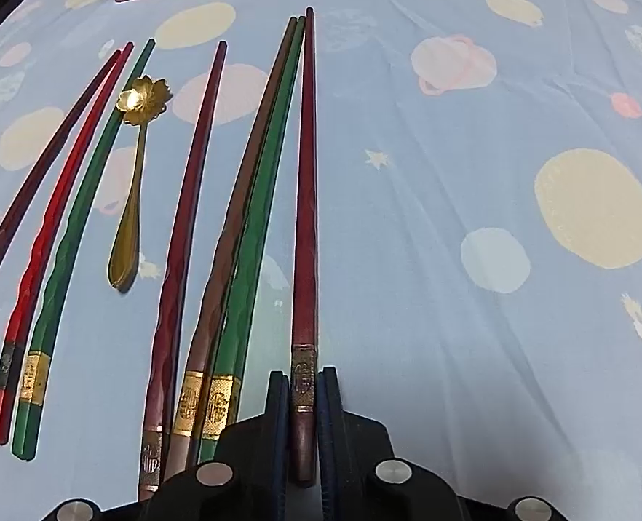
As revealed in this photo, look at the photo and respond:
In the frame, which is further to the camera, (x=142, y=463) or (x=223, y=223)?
(x=223, y=223)

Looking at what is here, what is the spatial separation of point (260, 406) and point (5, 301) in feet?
0.406

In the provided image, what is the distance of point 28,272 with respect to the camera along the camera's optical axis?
0.161 metres

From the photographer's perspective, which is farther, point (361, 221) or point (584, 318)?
point (361, 221)

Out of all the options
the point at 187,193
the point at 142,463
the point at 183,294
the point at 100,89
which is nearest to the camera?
the point at 142,463

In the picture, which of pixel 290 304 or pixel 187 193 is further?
pixel 187 193

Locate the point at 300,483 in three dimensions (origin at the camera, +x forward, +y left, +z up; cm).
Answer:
(11.1, 0.5, -6.0)

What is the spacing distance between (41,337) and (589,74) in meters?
0.271

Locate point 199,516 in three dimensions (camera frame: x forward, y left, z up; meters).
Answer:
(0.064, 0.020, -0.042)

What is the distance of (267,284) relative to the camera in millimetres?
145

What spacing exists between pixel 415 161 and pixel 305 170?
0.137 feet

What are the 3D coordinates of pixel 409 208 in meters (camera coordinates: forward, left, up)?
(0.153, -0.030, 0.018)

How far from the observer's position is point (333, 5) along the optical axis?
0.234 meters

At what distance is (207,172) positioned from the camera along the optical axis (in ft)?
0.574

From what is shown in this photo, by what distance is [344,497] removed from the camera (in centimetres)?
7.4

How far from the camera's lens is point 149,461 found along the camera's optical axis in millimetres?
117

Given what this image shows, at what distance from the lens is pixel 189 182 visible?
17.3 centimetres

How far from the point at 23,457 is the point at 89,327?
0.054 m

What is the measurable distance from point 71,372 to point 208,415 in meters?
0.056

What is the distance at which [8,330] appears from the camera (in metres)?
0.147

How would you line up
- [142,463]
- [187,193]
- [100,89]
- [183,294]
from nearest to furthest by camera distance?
[142,463], [183,294], [187,193], [100,89]

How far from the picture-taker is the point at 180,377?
5.19 inches

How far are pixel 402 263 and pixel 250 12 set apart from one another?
19.4 centimetres
